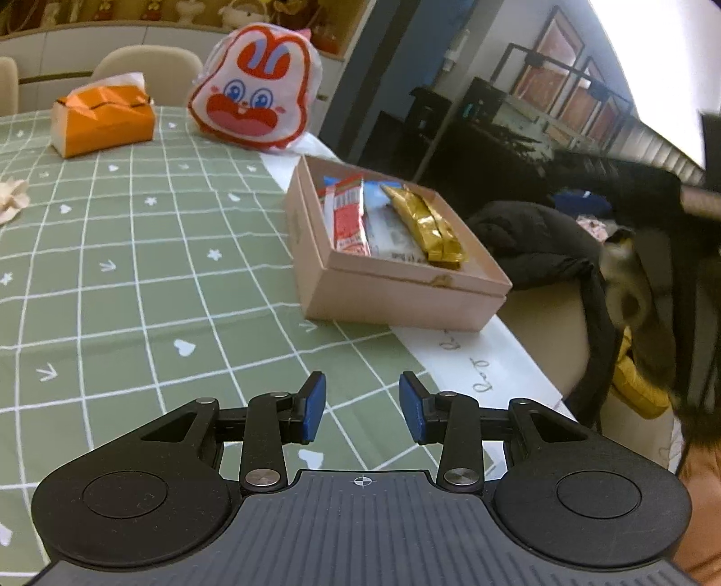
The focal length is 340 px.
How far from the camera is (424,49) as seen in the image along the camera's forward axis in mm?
2217

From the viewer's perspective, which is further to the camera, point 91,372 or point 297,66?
point 297,66

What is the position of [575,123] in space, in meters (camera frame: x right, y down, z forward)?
(2.175, -1.775, 2.581)

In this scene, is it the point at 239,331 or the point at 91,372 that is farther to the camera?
the point at 239,331

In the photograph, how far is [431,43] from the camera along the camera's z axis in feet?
7.030

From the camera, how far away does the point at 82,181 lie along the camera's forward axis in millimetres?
274

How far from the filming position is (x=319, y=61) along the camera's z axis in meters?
0.459

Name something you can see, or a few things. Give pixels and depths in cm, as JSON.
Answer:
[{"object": "red wrapper", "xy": [349, 216], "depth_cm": 30.7}, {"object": "pink cardboard box", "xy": [405, 297], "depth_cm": 28.4}]

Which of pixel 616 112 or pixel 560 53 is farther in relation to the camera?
pixel 616 112

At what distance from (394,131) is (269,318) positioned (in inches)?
86.55

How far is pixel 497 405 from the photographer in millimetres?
281

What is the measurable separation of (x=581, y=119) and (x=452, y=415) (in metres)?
3.846

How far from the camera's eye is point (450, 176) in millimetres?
2154

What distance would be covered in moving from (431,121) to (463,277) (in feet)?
7.182

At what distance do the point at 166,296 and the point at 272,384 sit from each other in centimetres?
10.7

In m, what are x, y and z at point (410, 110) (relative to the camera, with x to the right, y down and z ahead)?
(0.362, -1.373, 2.189)

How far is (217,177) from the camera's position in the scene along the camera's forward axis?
386 mm

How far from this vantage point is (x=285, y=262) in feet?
1.025
